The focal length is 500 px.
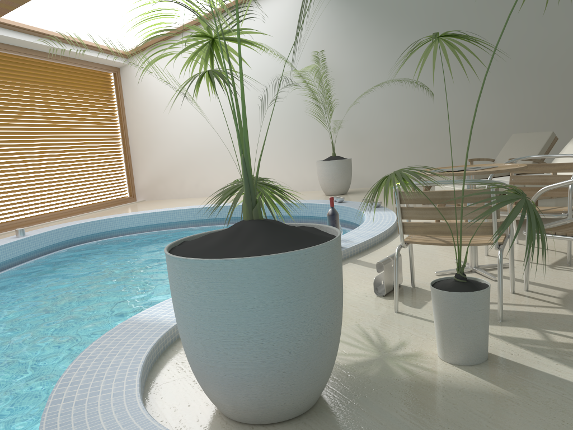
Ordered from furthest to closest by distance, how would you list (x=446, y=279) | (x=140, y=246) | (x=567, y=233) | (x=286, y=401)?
(x=140, y=246) → (x=567, y=233) → (x=446, y=279) → (x=286, y=401)

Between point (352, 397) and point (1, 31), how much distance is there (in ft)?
27.2

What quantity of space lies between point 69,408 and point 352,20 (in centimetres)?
915

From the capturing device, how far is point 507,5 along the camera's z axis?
8.82 metres

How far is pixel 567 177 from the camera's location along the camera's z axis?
12.2 feet

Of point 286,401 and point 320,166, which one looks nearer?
point 286,401

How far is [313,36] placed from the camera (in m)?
9.82

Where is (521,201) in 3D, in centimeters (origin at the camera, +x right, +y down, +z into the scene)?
(84, -5, 178)

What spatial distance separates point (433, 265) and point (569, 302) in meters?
1.10

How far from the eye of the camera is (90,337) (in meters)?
3.55

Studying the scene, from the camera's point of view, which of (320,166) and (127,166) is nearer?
(320,166)

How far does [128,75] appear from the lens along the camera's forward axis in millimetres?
11040

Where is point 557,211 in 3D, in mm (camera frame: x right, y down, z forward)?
(1897, -22, 3479)

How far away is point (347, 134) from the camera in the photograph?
994 cm

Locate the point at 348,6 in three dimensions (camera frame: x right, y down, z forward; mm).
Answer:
(1201, -4012, 9552)

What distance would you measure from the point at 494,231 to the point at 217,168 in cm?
871

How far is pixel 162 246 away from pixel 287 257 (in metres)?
5.59

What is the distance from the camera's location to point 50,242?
23.0 ft

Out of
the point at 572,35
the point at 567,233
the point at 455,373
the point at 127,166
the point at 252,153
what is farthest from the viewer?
the point at 127,166

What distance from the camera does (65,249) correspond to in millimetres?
7320

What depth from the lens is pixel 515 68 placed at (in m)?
8.94

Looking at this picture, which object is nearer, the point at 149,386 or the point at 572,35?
the point at 149,386

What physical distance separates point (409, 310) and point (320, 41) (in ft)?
26.4
